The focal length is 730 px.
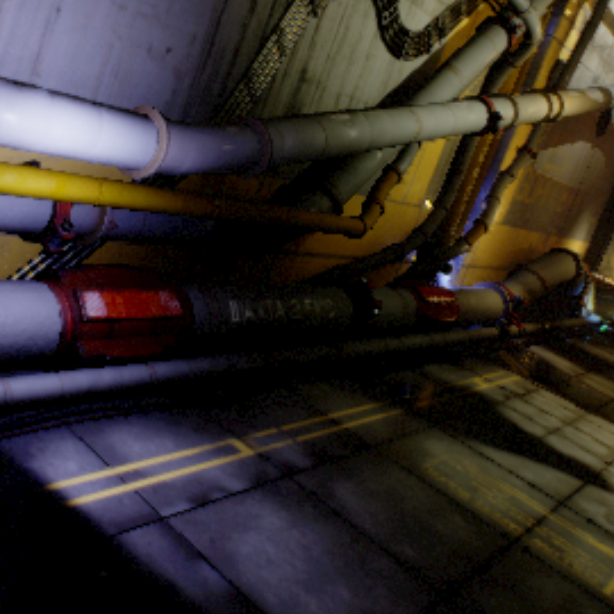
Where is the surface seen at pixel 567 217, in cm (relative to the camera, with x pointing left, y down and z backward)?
(-711, -260, -2066)

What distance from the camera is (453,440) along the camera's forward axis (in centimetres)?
878

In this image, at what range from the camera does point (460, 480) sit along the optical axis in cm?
780

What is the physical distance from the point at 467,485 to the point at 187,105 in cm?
485

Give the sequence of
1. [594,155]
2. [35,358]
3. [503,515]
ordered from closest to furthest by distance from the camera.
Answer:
[35,358], [503,515], [594,155]

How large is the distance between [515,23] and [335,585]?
361 inches

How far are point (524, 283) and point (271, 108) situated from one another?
9317 millimetres

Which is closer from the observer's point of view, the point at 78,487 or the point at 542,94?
the point at 78,487

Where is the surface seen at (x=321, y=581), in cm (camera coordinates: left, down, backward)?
(-7, 180, -532)

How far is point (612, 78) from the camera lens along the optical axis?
18778 millimetres

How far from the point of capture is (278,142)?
7269 millimetres

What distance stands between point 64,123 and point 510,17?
8443 millimetres

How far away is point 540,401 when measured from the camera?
11722 mm

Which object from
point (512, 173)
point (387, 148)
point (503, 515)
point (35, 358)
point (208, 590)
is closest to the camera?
point (208, 590)

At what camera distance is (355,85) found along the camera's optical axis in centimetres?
1001

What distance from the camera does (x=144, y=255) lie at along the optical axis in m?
8.23

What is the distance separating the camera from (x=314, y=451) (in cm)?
711

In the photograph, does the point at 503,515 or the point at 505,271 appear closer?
the point at 503,515

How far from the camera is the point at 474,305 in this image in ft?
45.4

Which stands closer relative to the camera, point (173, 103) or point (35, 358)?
point (35, 358)

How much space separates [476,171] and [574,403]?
14.5 feet

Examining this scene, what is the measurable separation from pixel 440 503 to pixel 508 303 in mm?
8683

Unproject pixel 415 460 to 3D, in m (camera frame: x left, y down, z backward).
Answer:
(-1.05, 1.48, -7.82)
